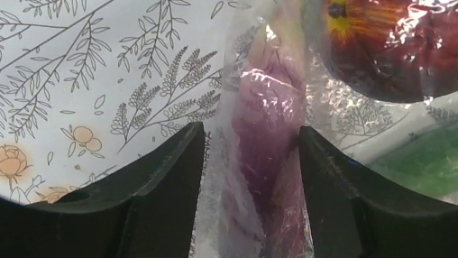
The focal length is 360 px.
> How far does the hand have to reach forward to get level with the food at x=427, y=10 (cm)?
1.0 cm
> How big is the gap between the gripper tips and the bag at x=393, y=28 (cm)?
7.0 cm
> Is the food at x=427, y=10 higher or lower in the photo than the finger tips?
higher
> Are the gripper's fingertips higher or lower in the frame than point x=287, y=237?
higher
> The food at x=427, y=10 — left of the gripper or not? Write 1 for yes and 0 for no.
0
